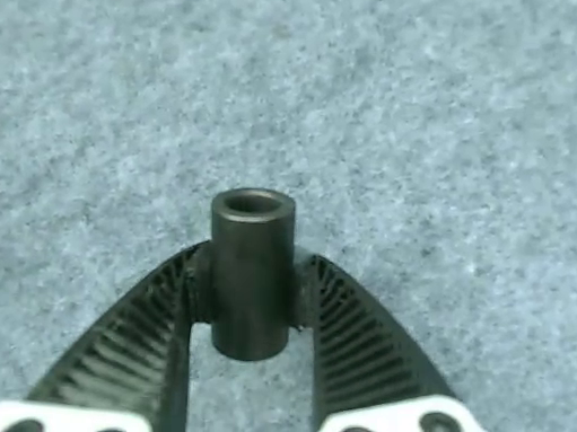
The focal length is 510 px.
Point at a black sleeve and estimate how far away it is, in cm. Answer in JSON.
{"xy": [253, 229], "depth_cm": 10.3}
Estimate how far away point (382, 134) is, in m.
0.140
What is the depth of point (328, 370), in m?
0.087
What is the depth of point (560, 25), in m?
0.133
